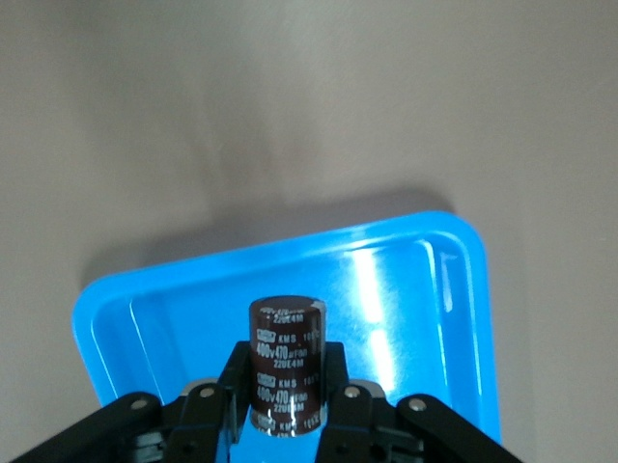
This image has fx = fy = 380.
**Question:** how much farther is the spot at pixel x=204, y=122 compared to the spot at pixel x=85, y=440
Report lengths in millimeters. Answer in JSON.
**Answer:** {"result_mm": 141}

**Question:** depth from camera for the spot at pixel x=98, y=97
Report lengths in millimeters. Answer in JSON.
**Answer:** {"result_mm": 228}

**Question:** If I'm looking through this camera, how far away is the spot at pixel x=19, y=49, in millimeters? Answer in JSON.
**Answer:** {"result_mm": 220}

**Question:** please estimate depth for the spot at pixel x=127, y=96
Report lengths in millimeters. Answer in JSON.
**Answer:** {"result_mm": 229}

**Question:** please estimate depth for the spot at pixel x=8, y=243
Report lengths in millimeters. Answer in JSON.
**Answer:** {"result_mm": 248}

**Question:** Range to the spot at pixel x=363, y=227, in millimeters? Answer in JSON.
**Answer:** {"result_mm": 224}

